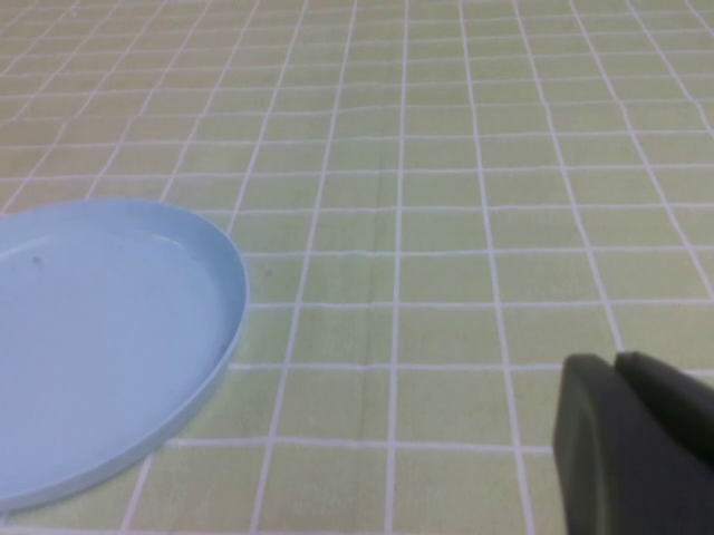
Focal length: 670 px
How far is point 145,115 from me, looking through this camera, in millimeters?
501 millimeters
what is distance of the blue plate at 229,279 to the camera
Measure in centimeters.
34.2 centimeters
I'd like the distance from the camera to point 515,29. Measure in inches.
22.8 inches
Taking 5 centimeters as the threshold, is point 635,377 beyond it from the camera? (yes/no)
yes
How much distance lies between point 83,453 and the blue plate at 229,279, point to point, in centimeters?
10.6 centimeters
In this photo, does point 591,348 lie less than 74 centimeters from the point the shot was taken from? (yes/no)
yes
